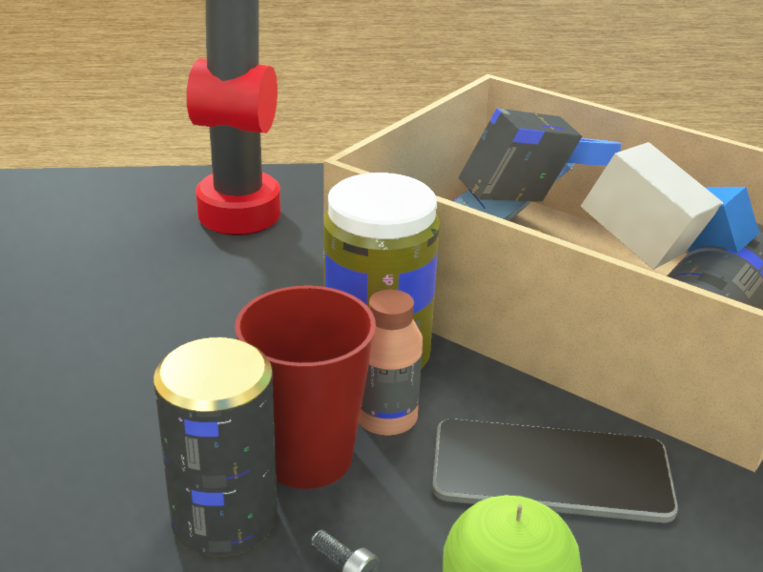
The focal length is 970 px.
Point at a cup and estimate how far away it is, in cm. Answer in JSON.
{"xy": [314, 389], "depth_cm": 58.1}
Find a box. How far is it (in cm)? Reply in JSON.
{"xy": [650, 204], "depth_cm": 72.2}
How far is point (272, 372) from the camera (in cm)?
57.6
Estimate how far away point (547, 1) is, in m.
3.744
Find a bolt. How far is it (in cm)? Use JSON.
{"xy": [344, 554], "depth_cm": 57.2}
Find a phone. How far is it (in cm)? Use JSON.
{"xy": [555, 469], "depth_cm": 65.0}
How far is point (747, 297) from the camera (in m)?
0.716
